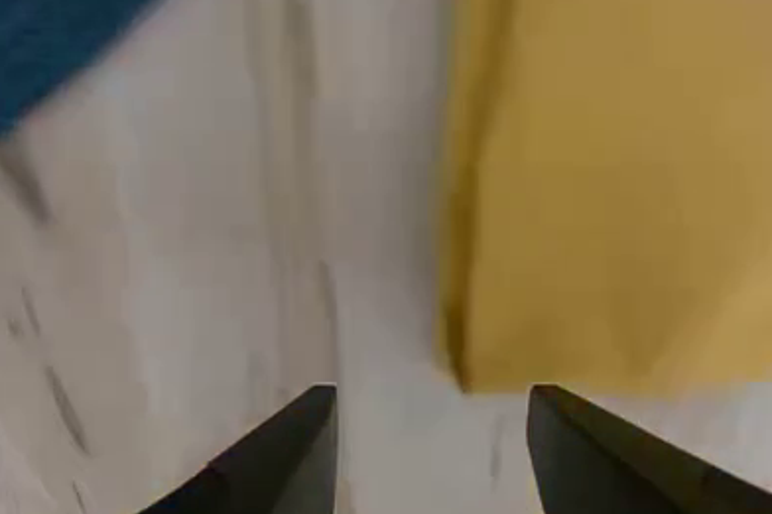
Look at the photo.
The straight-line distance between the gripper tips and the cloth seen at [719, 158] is 0.09 metres.
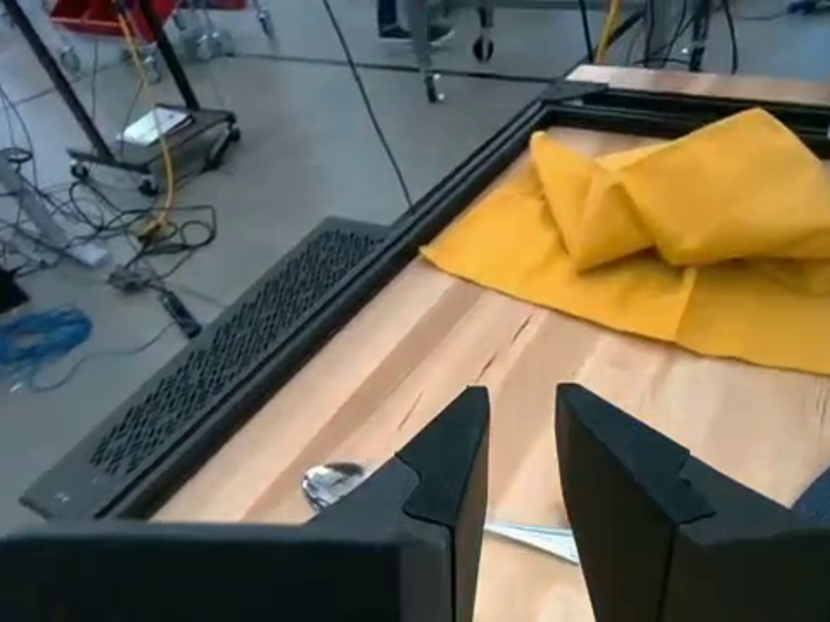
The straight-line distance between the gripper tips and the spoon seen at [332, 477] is 0.24 metres.
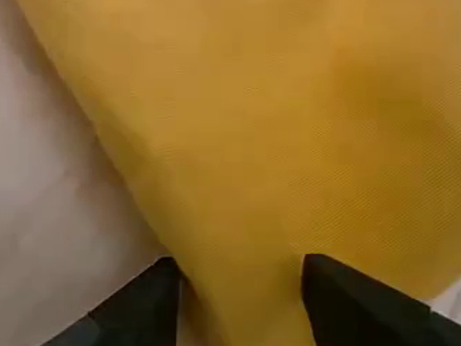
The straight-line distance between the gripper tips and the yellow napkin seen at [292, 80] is 0.06 metres.
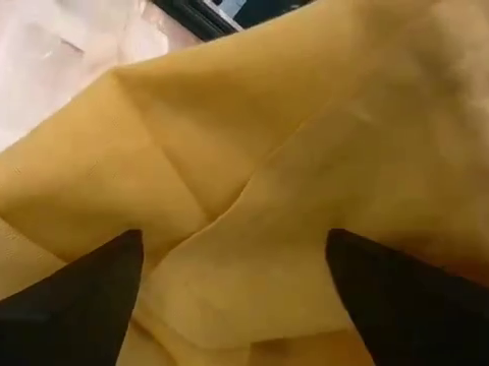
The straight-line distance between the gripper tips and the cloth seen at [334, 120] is 0.05 metres.
